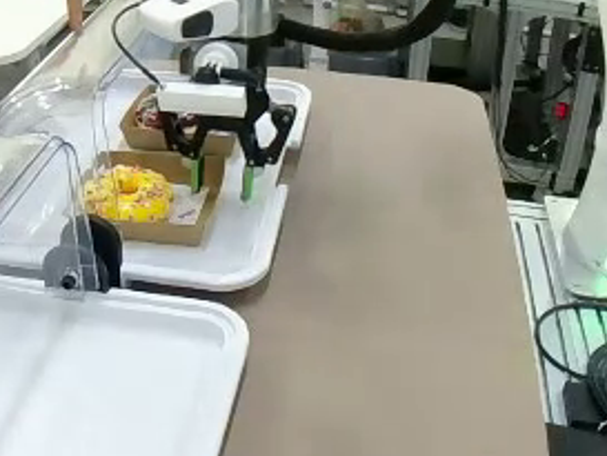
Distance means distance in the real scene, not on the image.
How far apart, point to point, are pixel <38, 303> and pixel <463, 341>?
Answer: Roughly 36.7 cm.
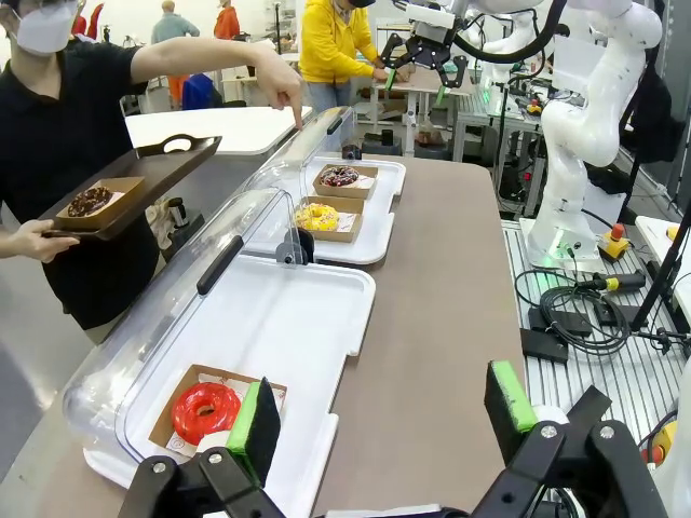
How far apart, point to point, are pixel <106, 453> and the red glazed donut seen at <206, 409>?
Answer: Roughly 15.9 cm.
